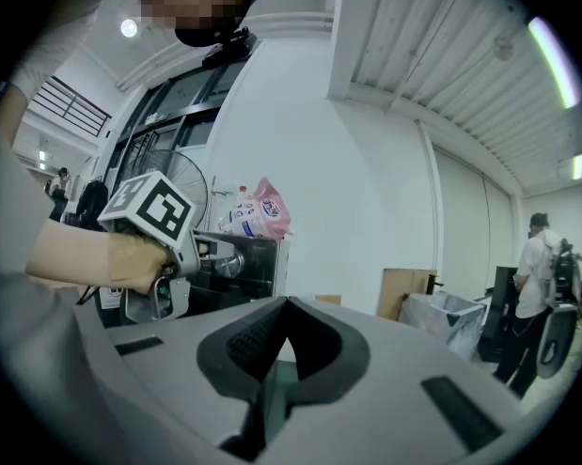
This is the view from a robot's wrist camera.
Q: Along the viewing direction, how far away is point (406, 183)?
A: It's 1.056 meters away.
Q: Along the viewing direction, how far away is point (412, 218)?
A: It's 1.039 meters away.
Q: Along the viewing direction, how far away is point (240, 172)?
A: It's 1.117 meters away.
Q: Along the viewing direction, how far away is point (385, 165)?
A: It's 1.071 meters away.
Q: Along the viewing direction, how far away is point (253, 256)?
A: It's 0.313 meters away.
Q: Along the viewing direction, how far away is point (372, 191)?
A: It's 1.064 meters away.
